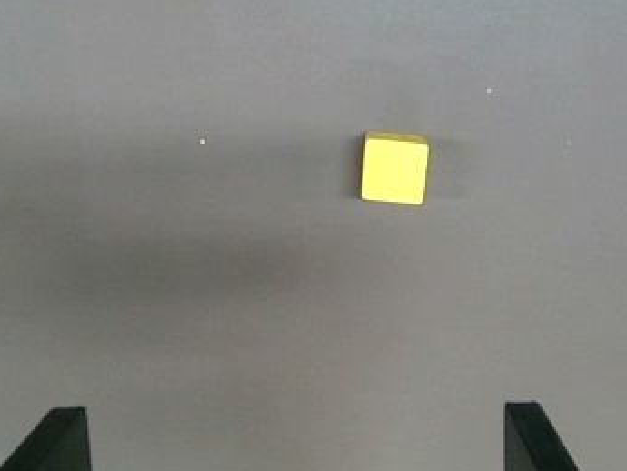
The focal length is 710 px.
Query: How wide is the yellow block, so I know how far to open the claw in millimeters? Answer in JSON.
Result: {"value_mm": 49}
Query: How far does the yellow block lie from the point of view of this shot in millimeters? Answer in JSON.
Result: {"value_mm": 561}
